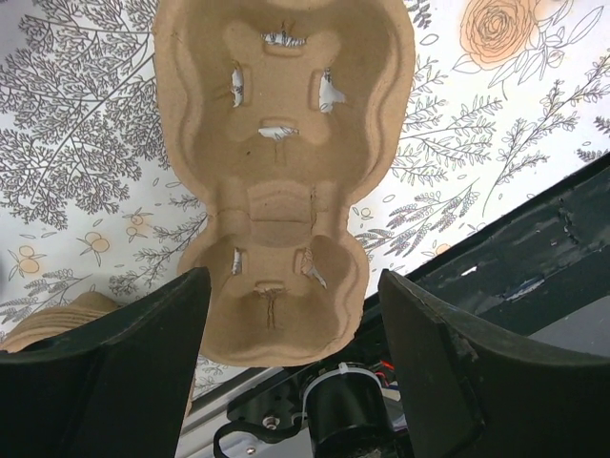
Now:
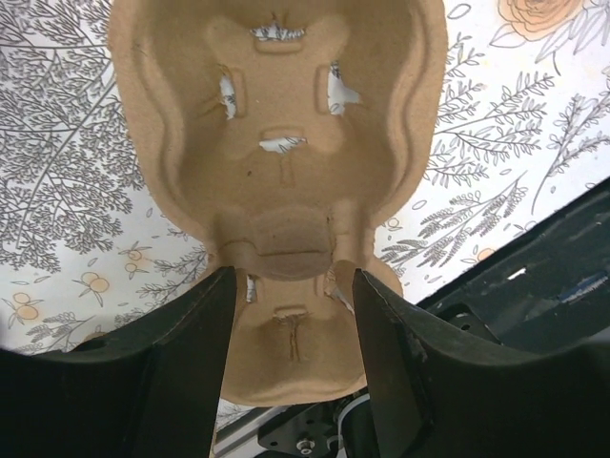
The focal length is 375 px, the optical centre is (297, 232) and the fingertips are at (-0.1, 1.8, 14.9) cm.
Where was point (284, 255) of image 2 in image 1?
[272, 222]
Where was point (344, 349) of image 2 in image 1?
[315, 321]
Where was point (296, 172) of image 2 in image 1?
[288, 155]
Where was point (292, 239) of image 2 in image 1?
[280, 207]
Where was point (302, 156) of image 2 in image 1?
[294, 143]
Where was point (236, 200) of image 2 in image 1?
[236, 173]
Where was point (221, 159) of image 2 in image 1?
[226, 139]
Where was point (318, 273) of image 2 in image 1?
[299, 242]
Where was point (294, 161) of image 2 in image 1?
[286, 147]
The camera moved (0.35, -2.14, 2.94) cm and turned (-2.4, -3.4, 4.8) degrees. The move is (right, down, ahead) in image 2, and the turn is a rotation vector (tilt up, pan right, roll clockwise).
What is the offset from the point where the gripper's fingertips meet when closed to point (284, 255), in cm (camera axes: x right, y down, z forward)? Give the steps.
Same point in image 1: (272, 222)
Lens distortion: small
Corrected for the turn = (272, 222) rotated by (2.4, 3.4, -4.8) degrees = (293, 208)
Disparity in y = 208 - 255 = -47 px
Pixels from centre = 208 - 232 = -24 px
Depth = (focal length * move down - pixels from centre * move ahead) / disparity = (375 * (-2.14) - (-24) * 2.94) / (-47) = (-802.5 - (-70.56)) / (-47) = -731.94 / (-47) = 15.6 cm
Right of the camera = (x - centre x) * depth / focal length = (284 - 297) * 15.6 / 375 = -0.5 cm
Down from the camera = (y - centre y) * depth / focal length = (255 - 232) * 15.6 / 375 = 1.0 cm
From the fingertips = (right, down, depth) - fingertips = (-0.5, 1.0, 15.6) - (-0.1, 1.8, 14.9) = (-0.4, -0.8, 0.7) cm
Between the fingers? maybe
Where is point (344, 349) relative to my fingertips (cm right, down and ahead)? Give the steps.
Same point in image 1: (315, 321)
Lens distortion: small
Corrected for the turn = (315, 321) rotated by (2.4, 3.4, -4.8) degrees = (344, 302)
Disparity in y = 302 - 349 = -47 px
Pixels from centre = 302 - 232 = 70 px
Depth = (focal length * move down - pixels from centre * move ahead) / disparity = (375 * (-2.14) - 70 * 2.94) / (-47) = (-802.5 - 205.8) / (-47) = -1008.3 / (-47) = 21.5 cm
Right of the camera = (x - centre x) * depth / focal length = (344 - 297) * 21.5 / 375 = 2.7 cm
Down from the camera = (y - centre y) * depth / focal length = (349 - 232) * 21.5 / 375 = 6.7 cm
From the fingertips = (right, down, depth) - fingertips = (2.7, 6.7, 21.5) - (-0.1, 1.8, 14.9) = (2.8, 4.9, 6.6) cm
Between the fingers? no
